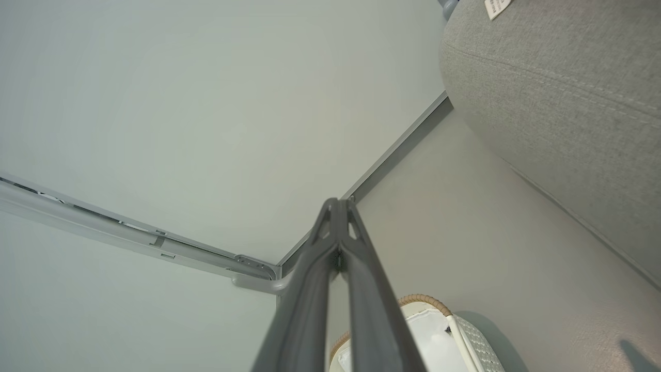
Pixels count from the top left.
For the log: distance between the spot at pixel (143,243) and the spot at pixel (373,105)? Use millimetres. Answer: 751 millimetres
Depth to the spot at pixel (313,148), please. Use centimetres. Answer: 70.3 centimetres
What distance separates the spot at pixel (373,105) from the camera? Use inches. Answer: 25.7 inches
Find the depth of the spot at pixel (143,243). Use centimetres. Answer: 72.0 centimetres
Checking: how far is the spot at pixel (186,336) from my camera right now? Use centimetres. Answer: 61.0 centimetres
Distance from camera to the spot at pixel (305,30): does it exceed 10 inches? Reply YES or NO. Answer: YES
